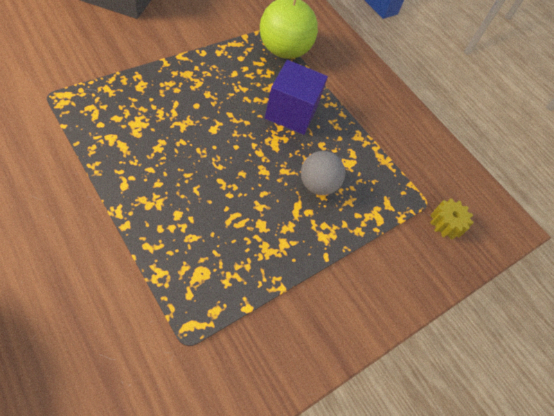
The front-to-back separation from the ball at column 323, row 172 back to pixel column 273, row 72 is 11 cm.
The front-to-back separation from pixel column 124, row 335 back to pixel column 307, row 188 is 8 cm.
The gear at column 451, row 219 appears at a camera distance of 45 cm.
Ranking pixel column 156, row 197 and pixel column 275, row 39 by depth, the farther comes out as pixel column 275, row 39.
